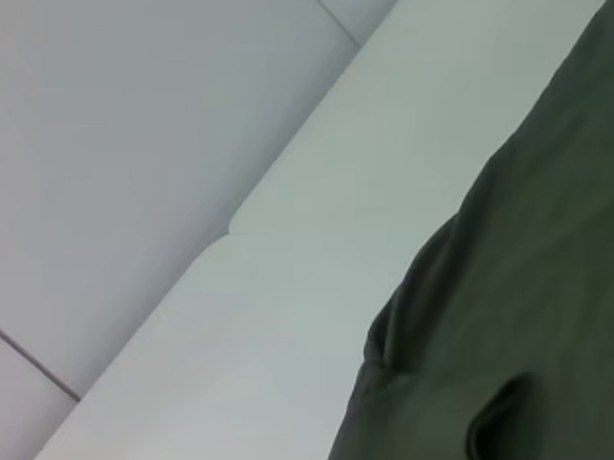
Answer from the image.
### Check if the point at (304,190) is closer to camera than the point at (241,367).
no

### From where this photo was taken, how far away is the point at (83,102)?
93.5 cm

### Tell me the distance from the camera to the point at (280,71).
102.6 cm

### Camera distance of the point at (419,4)?
101.3 cm

### In this picture, how far from the camera is the point at (372,280)?
69.0 cm

### How far from the camera would you say the point at (206,302) is?
86.6 cm

### What is the distance between the point at (206,302) and the point at (372,280), measured point to point?
20.8 cm

